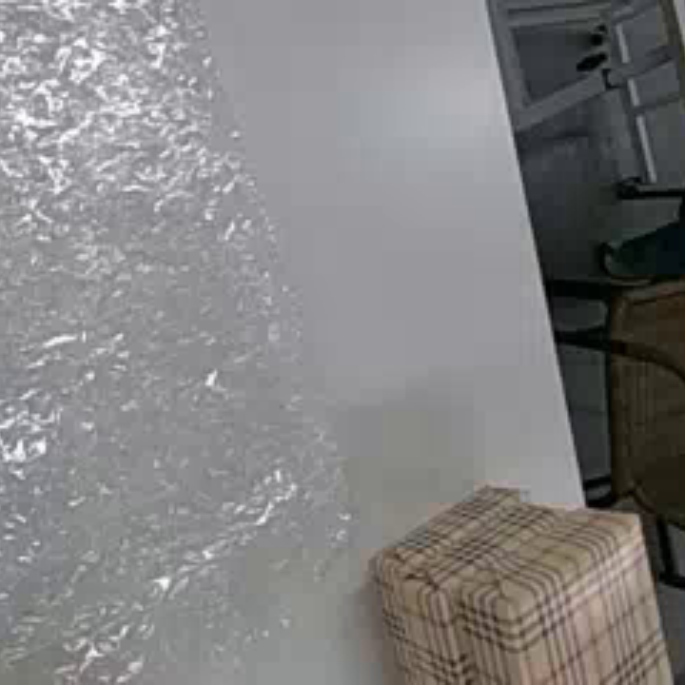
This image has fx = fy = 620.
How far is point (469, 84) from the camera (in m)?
0.40
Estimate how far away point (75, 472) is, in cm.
24.2
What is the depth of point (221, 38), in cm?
30.5
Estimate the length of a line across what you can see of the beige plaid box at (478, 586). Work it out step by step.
Physical size ≈ 13.0 cm
Edge pixels: (381, 586), (652, 586)
Apparent size = 652 − 381 = 271 px
